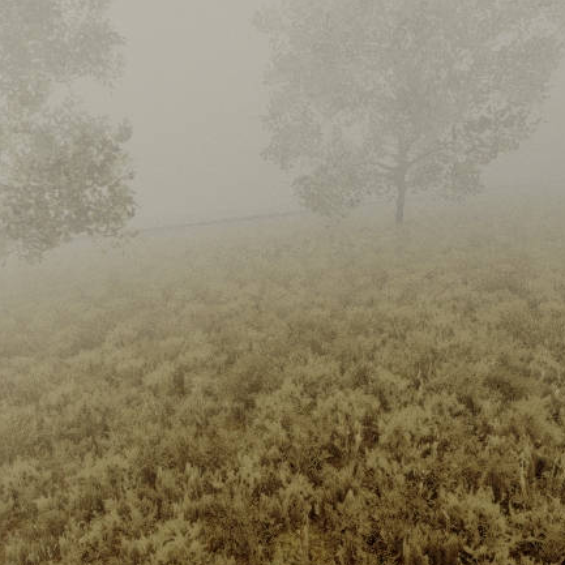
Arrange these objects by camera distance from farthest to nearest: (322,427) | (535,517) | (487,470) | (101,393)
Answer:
(101,393) → (322,427) → (487,470) → (535,517)

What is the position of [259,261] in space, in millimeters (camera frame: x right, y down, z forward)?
(-958, -775, 16320)

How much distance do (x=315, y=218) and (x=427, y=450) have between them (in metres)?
31.4

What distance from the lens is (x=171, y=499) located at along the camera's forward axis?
4625mm

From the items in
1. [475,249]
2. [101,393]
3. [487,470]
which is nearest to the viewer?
[487,470]

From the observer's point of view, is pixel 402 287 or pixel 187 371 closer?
pixel 187 371

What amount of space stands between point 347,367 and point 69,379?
483 cm

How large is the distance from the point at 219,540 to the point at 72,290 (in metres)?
13.4

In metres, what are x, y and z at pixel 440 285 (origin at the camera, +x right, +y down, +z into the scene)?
(4.41, 0.11, 12.06)

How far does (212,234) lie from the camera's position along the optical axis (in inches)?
1203

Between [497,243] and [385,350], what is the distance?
39.8ft

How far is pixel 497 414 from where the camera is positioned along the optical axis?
19.5ft

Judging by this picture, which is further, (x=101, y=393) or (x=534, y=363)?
(x=534, y=363)

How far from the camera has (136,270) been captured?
1668 cm

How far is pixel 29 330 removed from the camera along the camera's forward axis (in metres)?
10.2

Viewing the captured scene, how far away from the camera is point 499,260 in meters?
13.6

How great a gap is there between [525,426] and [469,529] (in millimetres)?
2175

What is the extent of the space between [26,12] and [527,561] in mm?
17781

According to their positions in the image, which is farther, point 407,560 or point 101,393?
point 101,393

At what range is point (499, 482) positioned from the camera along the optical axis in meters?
4.24

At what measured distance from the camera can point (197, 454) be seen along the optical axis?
16.3ft

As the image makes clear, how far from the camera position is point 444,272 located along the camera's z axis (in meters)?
13.4

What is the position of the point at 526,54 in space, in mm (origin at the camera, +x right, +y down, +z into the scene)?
(11555, -10819, 21159)
